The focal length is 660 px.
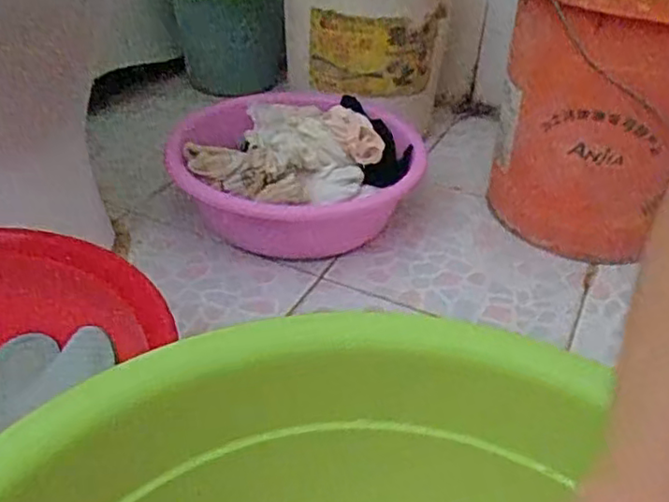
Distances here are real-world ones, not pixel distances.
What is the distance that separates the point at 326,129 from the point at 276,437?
50.4 centimetres

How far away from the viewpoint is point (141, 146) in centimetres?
107.2

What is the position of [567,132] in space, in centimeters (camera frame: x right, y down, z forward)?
(27.7, -14.1, 78.2)

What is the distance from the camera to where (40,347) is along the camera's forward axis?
61.4 cm

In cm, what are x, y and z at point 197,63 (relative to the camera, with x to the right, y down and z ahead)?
(-26.6, -36.6, 128.5)

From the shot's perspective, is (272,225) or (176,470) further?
(272,225)

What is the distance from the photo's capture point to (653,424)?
12.37 inches

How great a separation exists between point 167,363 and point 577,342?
497 millimetres

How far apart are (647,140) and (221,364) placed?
1.901ft

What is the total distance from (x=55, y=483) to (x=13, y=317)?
28.5cm

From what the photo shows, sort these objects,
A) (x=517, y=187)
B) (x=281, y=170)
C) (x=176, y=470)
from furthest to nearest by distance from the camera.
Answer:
1. (x=517, y=187)
2. (x=281, y=170)
3. (x=176, y=470)

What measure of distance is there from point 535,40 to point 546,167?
0.507 ft

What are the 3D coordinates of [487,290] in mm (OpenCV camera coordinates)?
(189, 49, 812)

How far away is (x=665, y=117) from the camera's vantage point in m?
0.72

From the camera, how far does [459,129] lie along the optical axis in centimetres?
116.7

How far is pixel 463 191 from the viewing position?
1.03 meters

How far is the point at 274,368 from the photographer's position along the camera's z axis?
1.377 feet

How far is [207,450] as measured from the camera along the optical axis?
42.2cm

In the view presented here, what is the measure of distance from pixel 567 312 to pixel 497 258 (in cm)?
12.8

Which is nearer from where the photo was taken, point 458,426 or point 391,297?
point 458,426

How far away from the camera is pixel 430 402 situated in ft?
1.46

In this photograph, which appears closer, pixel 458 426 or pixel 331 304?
pixel 458 426

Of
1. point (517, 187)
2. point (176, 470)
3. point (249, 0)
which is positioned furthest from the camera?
point (249, 0)
